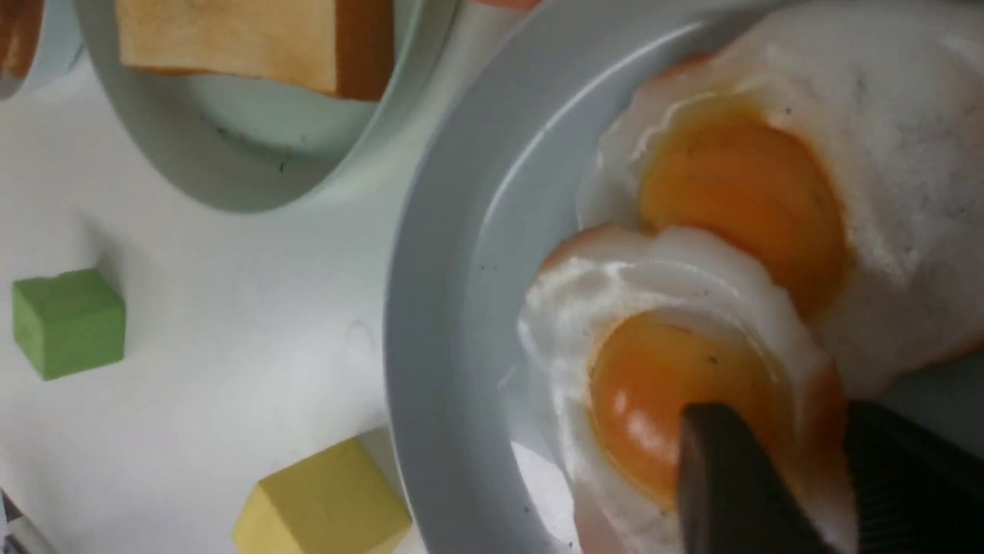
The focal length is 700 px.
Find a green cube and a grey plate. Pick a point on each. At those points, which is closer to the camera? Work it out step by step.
Green cube: at (70, 310), depth ≈ 31.5 cm
Grey plate: at (490, 205), depth ≈ 16.0 cm
Compare the depths: 16.0 < 31.5
Closer: grey plate
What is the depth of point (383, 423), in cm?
22.1
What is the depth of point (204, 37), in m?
0.193
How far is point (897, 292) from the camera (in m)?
0.109
